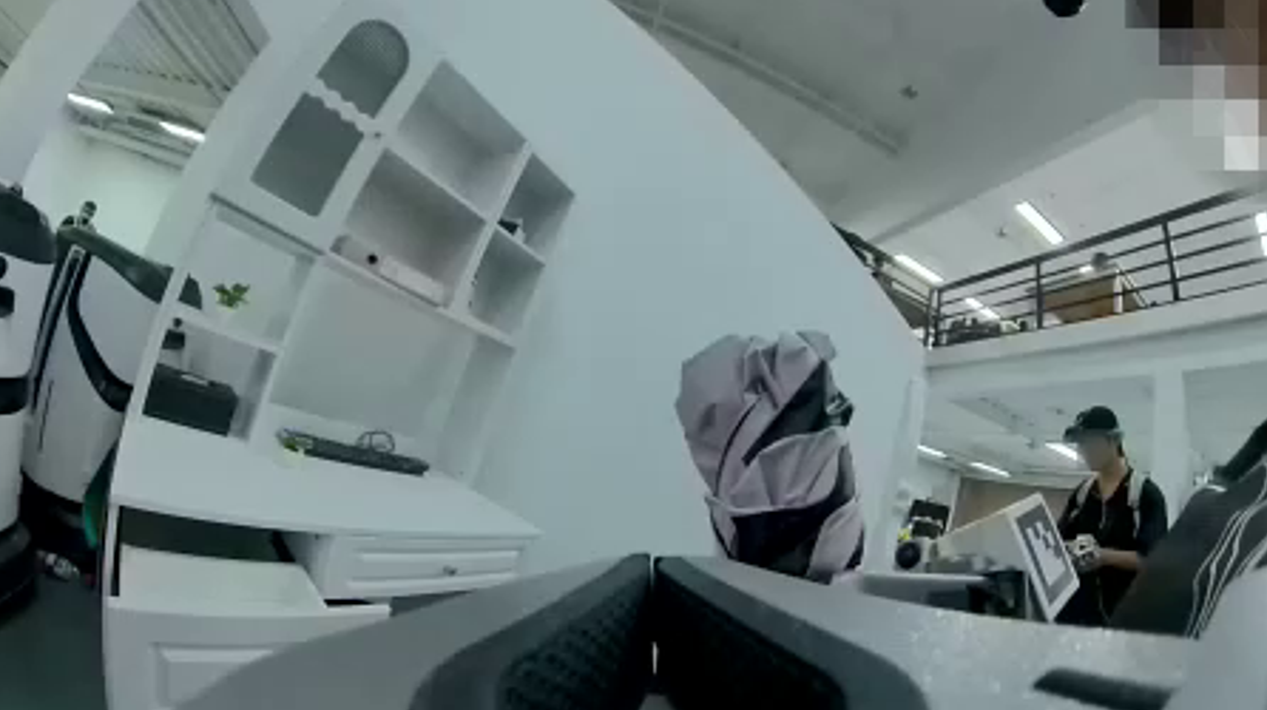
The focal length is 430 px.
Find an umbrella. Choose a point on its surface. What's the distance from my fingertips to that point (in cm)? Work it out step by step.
Where the fingertips would meet: at (670, 549), depth ≈ 11.0 cm
Umbrella: at (776, 458), depth ≈ 17.6 cm
Ahead = object depth - fingertip depth = 17.6 - 11.0 = 6.6 cm
Right of the fingertips ≈ 5.0 cm
Down from the fingertips ≈ -0.8 cm
Total distance = √(ahead² + right² + down²) = √(6.6² + 5.0² + (-0.8)²) = 8.3 cm
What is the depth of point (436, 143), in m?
1.273
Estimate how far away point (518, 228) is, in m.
1.418
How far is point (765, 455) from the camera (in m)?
0.178
